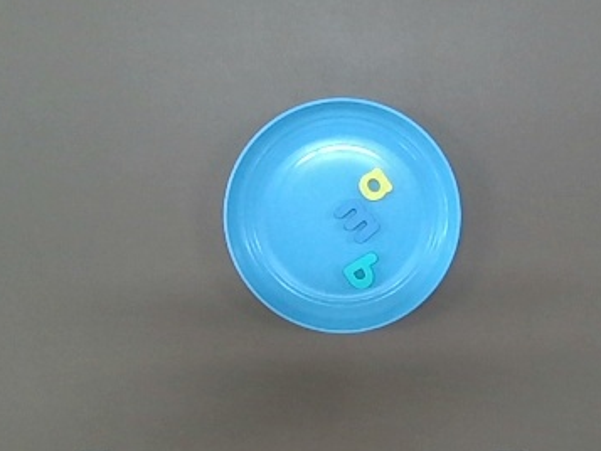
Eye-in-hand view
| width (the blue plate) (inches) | 7.8 |
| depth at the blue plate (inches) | 22.1 |
